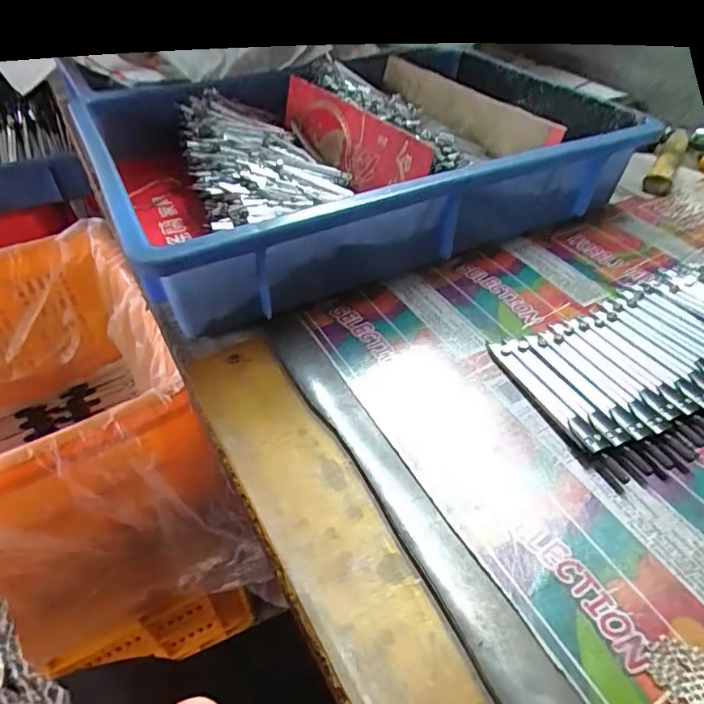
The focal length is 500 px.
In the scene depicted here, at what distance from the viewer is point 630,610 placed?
0.213m

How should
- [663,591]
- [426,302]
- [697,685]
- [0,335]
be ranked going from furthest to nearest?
[0,335], [426,302], [663,591], [697,685]

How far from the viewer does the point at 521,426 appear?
11.21 inches

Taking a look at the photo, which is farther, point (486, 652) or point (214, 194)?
point (214, 194)

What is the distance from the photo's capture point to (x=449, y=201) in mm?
344

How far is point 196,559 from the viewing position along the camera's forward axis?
57.1 centimetres

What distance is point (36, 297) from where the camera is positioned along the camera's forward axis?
0.655m

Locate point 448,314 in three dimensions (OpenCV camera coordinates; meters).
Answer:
(0.069, -0.027, 0.352)

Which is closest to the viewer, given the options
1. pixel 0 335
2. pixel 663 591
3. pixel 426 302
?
pixel 663 591

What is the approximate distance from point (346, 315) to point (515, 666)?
22.5cm

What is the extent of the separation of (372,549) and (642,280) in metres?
0.295

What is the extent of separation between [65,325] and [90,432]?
1.161 ft

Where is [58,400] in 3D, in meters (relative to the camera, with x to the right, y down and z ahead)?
(-0.448, 0.073, 0.756)

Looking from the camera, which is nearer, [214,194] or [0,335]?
[214,194]

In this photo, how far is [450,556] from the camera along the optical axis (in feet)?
0.742

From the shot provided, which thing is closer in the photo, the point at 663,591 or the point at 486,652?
the point at 486,652

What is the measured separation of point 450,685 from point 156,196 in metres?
0.427

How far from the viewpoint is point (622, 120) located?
42.7 cm

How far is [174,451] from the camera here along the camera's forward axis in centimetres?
53.6

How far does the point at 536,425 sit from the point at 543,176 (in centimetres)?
20.1

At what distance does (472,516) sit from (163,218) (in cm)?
35.2

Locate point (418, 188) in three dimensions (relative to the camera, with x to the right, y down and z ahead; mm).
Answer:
(43, -105, 320)

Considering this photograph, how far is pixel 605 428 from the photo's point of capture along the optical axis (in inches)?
10.71
